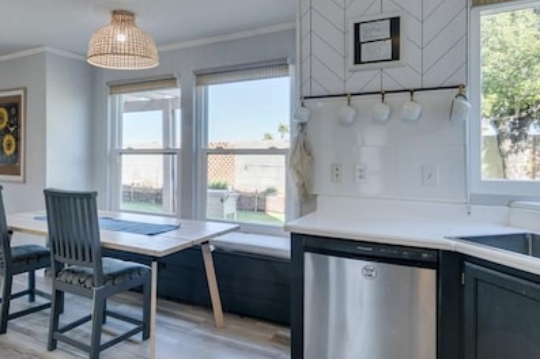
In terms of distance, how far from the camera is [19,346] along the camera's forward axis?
2.42m

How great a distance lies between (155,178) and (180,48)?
136cm

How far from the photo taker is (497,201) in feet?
7.65

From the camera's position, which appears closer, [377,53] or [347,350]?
[347,350]

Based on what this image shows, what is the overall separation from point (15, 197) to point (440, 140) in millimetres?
4082

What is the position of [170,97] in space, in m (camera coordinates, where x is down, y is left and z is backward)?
(-0.85, 1.03, -3.81)

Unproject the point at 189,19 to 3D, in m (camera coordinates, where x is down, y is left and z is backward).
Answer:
(-1.33, 0.67, -3.07)

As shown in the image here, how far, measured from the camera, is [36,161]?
3751 millimetres

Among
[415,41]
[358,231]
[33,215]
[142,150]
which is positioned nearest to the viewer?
[358,231]

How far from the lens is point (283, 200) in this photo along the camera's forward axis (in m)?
3.43

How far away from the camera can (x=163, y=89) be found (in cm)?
380

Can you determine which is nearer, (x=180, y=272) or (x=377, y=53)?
(x=377, y=53)

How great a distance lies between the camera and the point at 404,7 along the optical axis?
2.37 metres

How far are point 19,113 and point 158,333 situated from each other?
9.31 feet

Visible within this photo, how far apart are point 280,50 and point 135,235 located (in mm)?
1942

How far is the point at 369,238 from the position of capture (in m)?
1.94

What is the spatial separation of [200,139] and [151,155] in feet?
2.08

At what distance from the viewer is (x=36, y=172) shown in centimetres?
376

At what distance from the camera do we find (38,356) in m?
2.32

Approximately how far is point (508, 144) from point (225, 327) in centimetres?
215

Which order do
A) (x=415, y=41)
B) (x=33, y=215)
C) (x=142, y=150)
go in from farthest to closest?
(x=142, y=150) → (x=33, y=215) → (x=415, y=41)

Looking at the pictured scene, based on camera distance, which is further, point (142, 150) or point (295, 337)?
point (142, 150)

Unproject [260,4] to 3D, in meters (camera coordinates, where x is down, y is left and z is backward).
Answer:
(-1.32, 0.08, -2.84)
